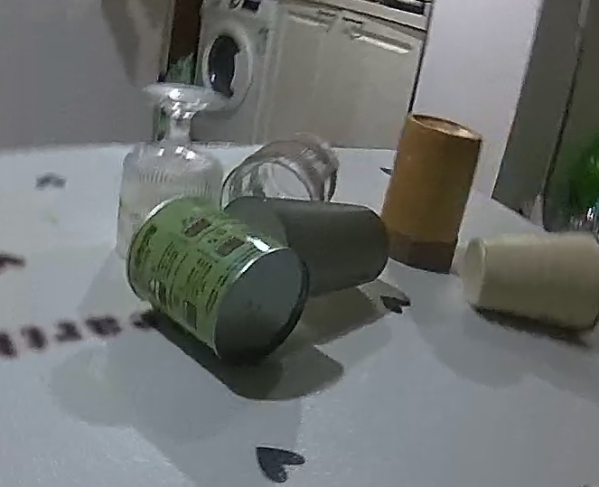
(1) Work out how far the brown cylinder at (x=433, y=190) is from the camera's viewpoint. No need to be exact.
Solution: 21 in
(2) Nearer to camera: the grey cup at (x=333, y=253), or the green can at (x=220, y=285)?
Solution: the green can
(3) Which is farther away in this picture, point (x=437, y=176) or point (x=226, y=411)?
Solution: point (x=437, y=176)
